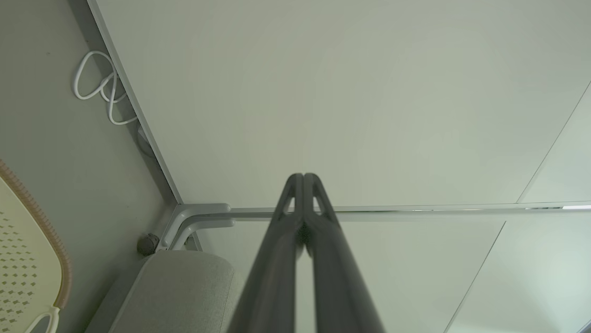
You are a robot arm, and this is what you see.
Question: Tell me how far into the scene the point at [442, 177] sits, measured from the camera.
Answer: ~79.1 centimeters

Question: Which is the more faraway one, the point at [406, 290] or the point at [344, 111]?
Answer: the point at [406, 290]

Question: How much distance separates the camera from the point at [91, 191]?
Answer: ~63.6 centimeters

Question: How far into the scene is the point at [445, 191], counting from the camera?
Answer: ~82.5 centimeters

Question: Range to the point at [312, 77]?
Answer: ~62.7 centimeters

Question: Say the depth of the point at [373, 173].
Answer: ~79.5 centimeters

